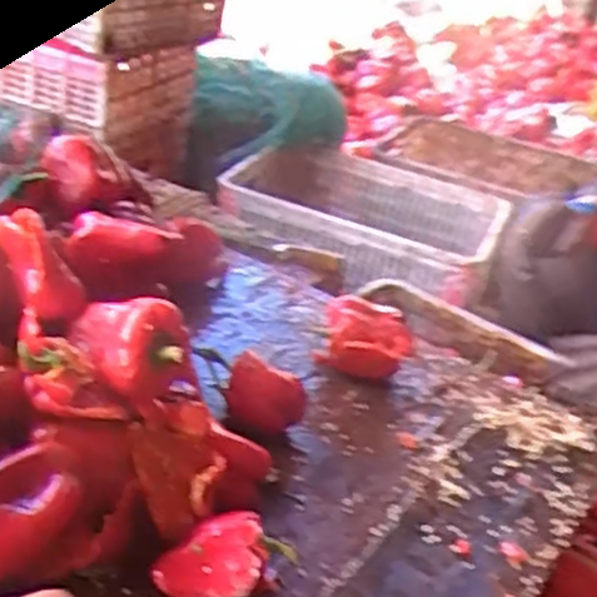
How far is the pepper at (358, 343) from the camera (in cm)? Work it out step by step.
Opposite edges: (315, 354), (411, 353)
Real size ≈ 11.4 cm
Apparent size = √((411 − 315)² + (354 − 353)²) = 96 px
Focal length ≈ 880 px
Depth = focal length × real size / apparent size = 880 × 11.4 / 96 = 104.5 cm
